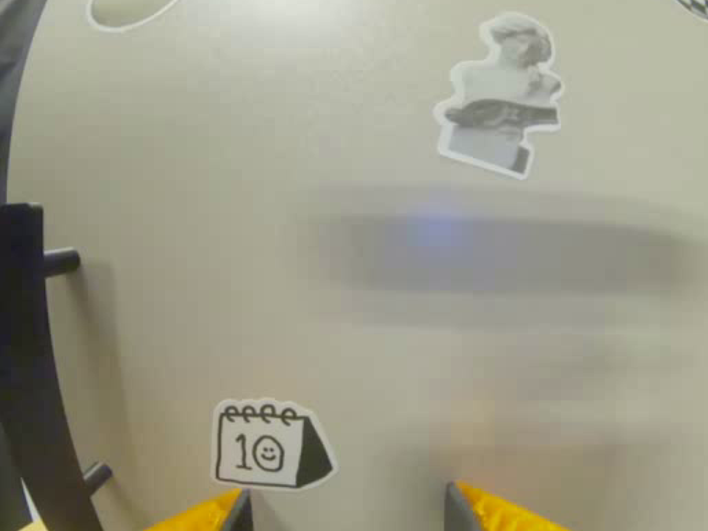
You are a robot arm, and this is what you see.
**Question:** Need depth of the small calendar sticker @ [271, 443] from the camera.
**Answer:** 13.1 centimeters.

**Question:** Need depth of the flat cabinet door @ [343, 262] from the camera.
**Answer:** 12.6 centimeters.

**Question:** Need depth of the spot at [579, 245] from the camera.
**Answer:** 11.8 centimeters.

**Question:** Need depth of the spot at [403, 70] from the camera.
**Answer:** 12.1 centimeters.

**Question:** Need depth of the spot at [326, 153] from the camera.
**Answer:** 12.5 centimeters.

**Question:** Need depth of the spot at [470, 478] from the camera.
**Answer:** 12.4 centimeters.

